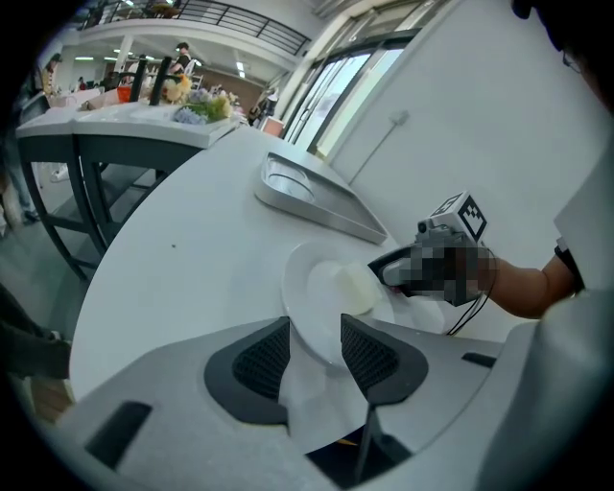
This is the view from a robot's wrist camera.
Compute the depth of the plate near (310, 288) in camera coordinates.
A. 0.063 metres B. 0.097 metres C. 0.148 metres
C
Estimate the real-world distance between the plate near (310, 288) and point (354, 355).
A. 0.077 metres B. 0.040 metres
A
How do point (258, 255) and point (354, 355) compare, which is closer to the camera?
A. point (354, 355) B. point (258, 255)
A
Say the depth of point (307, 197).
A. 2.596 metres B. 0.621 metres C. 0.304 metres D. 1.270 metres
C
Depth of point (270, 187) from the viewer?
A. 0.207 metres B. 0.098 metres
A
